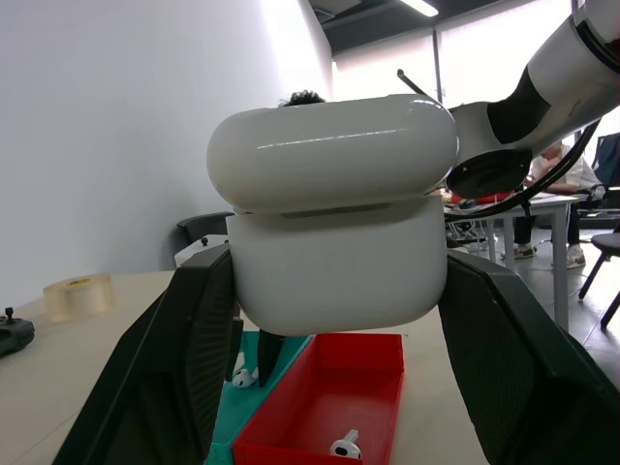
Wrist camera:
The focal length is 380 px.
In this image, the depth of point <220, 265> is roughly 0.081 m.
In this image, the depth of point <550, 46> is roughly 0.272 m.
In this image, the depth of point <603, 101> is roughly 0.268 m.
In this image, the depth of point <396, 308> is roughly 0.085 m.
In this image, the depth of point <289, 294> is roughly 0.086 m.
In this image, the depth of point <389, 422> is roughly 0.286 m.
